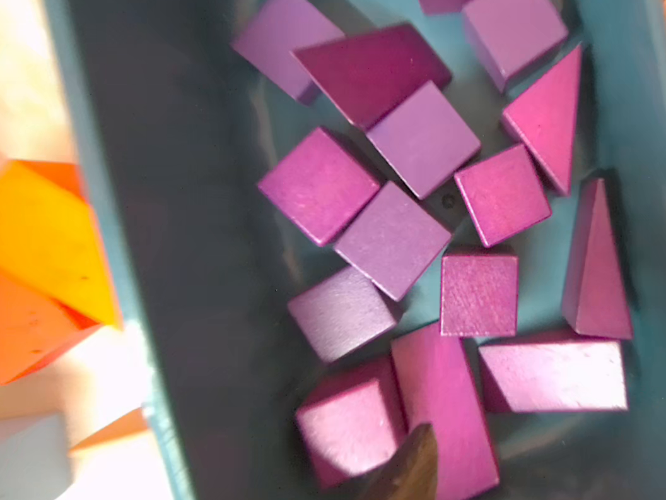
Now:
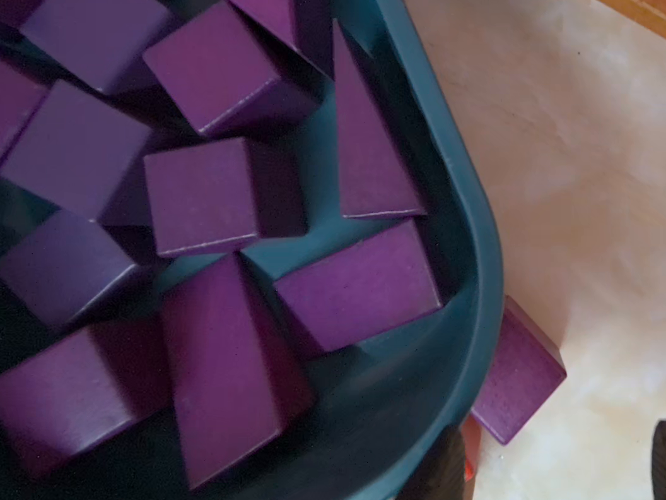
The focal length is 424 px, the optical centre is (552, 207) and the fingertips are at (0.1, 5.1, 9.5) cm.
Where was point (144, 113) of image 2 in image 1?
[443, 219]
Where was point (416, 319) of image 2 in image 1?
[606, 416]
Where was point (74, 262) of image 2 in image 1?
[347, 310]
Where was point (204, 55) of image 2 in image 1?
[501, 186]
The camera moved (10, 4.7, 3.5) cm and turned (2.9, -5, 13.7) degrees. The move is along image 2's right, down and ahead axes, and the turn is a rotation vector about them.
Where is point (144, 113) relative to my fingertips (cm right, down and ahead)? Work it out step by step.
Match in image 1: (443, 219)
Lens distortion: small
Corrected for the turn = (443, 219) rotated by (-2.9, 5, -13.7) degrees = (489, 261)
Disparity in x = 489 − 144 = 345 px
Pixels from centre = 489 − 552 = -63 px
Depth = (focal length × move right − pixels from centre × move ahead) ÷ disparity = (424 × 10 − (-63) × 3.5) ÷ 345 = (4240 − (-220.5)) ÷ 345 = 4460.5 ÷ 345 = 12.9 cm
Right of the camera ≈ -12.5 cm
Down from the camera ≈ -2.7 cm
Offset = (right, down, depth) − fingertips = (-12.5, -2.7, 12.9) − (0.1, 5.1, 9.5) = (-12.6, -7.8, 3.4) cm
Would closing now pinch that exact spot? no
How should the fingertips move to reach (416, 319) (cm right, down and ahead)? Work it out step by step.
Match in image 1: (606, 416)
Lens distortion: small
Corrected for the turn = (606, 416) rotated by (-2.9, 5, -13.7) degrees = (699, 423)
Disparity in x = 699 − 416 = 283 px
Pixels from centre = 699 − 552 = 147 px
Depth = (focal length × move right − pixels from centre × move ahead) ÷ disparity = (424 × 10 − 147 × 3.5) ÷ 283 = (4240 − 514.5) ÷ 283 = 3725.5 ÷ 283 = 13.2 cm
Right of the camera ≈ -4.3 cm
Down from the camera ≈ 3.3 cm
Offset = (right, down, depth) − fingertips = (-4.3, 3.3, 13.2) − (0.1, 5.1, 9.5) = (-4.4, -1.8, 3.7) cm
Would closing now pinch that exact spot? no
